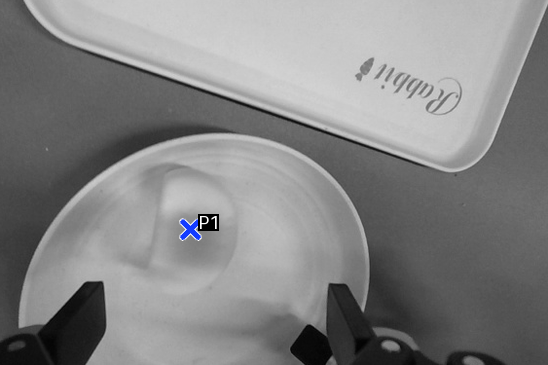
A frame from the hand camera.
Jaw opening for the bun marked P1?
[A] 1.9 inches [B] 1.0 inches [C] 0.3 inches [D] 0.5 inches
A
